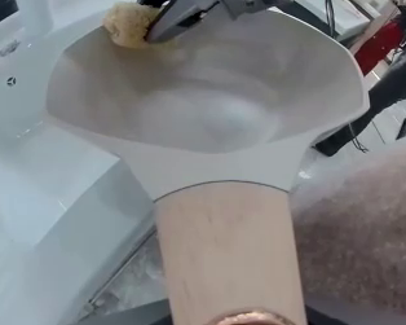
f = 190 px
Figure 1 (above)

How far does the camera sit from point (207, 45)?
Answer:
25.9 centimeters
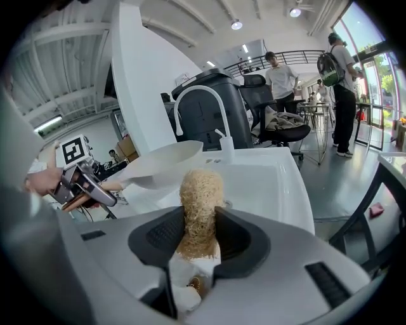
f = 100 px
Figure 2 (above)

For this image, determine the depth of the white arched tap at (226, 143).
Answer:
39.8 centimeters
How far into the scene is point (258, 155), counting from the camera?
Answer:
38.1 centimeters
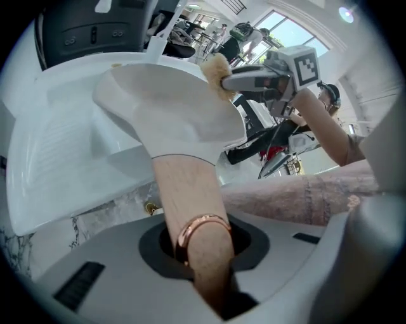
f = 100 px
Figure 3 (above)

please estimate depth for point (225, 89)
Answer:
15.0 centimeters
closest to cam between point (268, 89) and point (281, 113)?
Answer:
point (268, 89)
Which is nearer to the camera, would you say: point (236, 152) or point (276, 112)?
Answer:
point (276, 112)
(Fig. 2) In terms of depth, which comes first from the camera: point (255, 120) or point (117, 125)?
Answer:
point (255, 120)
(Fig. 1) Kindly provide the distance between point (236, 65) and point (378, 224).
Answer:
24.5 centimeters
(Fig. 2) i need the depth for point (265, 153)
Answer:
37.3 centimeters
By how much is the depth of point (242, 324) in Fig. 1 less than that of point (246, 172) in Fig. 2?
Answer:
28.6 centimeters
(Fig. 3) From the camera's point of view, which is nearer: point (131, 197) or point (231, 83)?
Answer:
point (231, 83)
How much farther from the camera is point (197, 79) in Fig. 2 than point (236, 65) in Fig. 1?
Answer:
29.4 centimeters
